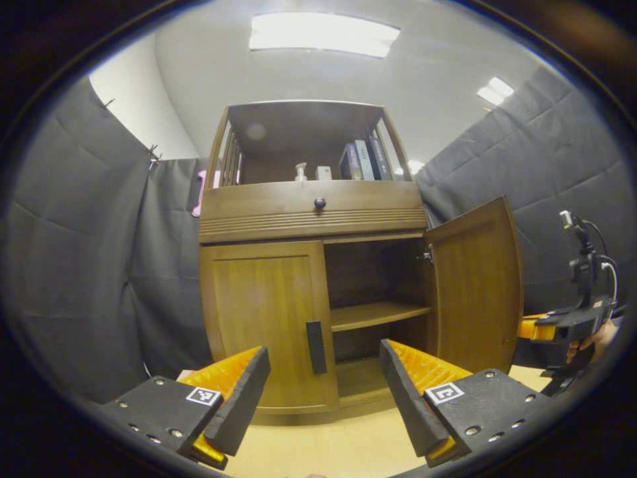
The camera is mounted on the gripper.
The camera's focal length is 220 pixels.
- Please tell me the depth of the wooden shoe cabinet at (308, 212) as seen from the camera.
- 0.236 m.
- distance camera the spot at pixel (261, 195)
- 0.231 m.
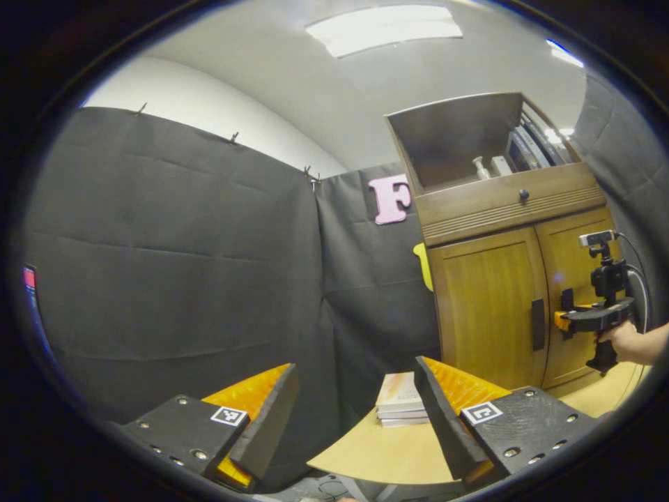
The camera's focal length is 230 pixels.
- Please tell me the depth of the spot at pixel (453, 234) as seen from the camera.
- 0.218 m.
- distance camera the spot at pixel (219, 201)
- 0.463 m.
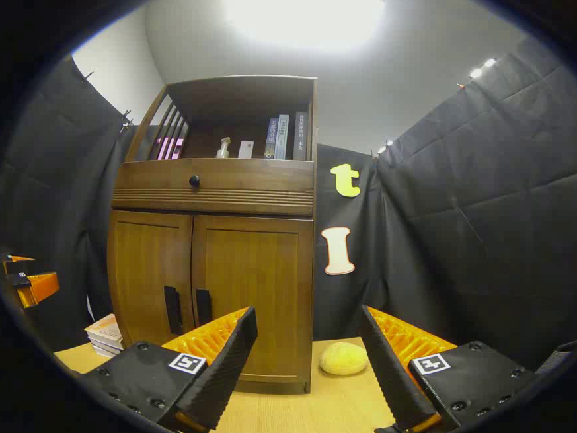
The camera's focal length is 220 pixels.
- Please tell me the depth of the cabinet at (216, 268) as seen from the camera.
- 0.455 m.
- distance camera the spot at pixel (214, 181)
- 0.491 m.
